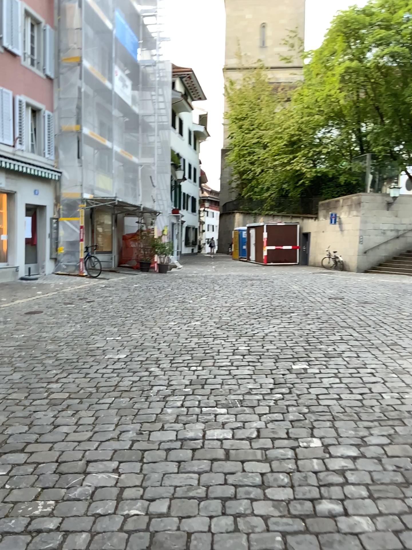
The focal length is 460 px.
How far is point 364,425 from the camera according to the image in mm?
2961

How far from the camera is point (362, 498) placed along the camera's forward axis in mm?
2186

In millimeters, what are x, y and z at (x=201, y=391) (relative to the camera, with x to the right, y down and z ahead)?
(-42, 957, 3713)

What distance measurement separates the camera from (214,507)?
7.08 ft

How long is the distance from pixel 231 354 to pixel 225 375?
72cm

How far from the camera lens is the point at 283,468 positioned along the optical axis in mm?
2480

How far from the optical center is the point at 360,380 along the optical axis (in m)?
3.87

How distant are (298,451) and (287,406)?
0.70 m

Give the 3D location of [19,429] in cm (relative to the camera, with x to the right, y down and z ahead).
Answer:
(-127, 106, 308)

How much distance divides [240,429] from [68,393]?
5.10 ft

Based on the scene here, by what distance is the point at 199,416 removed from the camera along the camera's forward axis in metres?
3.19

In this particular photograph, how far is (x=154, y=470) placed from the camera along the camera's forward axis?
2490 millimetres

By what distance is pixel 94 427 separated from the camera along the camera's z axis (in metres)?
3.06

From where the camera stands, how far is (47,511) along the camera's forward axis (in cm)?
217

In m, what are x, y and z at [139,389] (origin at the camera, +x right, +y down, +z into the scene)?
(-0.56, 0.96, 3.80)
